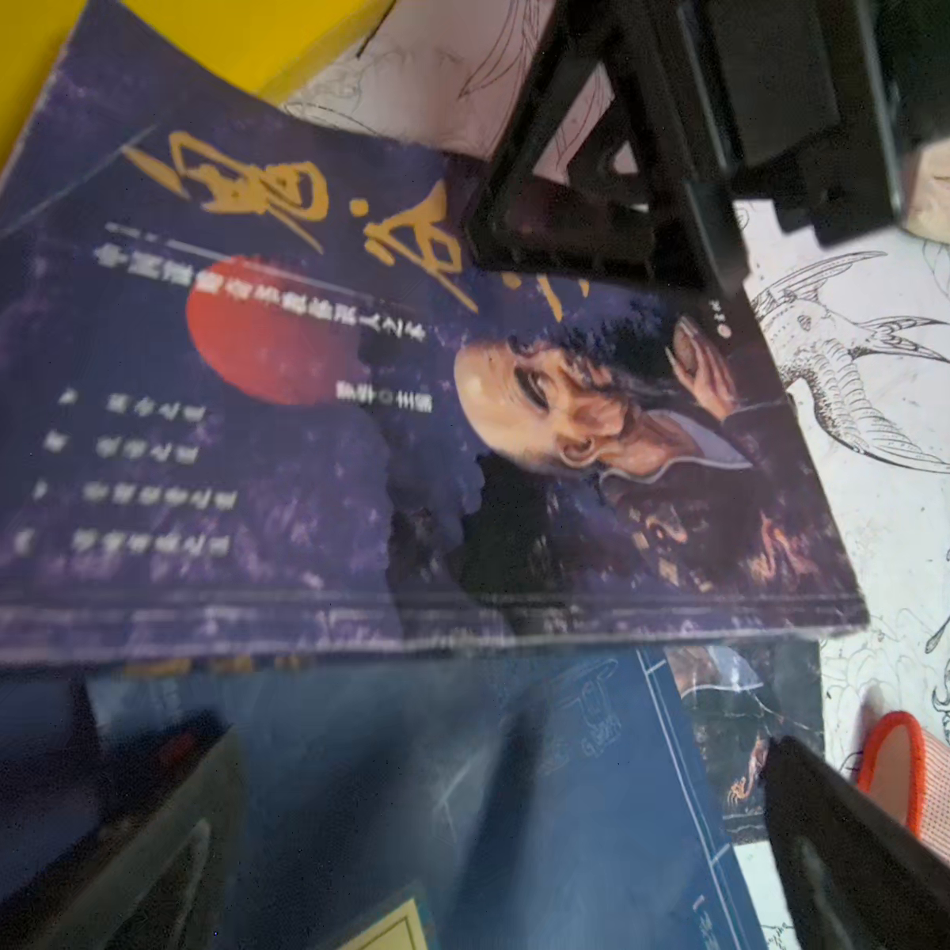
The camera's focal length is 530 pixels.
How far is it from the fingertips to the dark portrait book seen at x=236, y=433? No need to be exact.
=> 3 inches
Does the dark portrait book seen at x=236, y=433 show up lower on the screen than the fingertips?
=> no
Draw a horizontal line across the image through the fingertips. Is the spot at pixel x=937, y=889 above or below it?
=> below
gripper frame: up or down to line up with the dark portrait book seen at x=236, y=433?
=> up
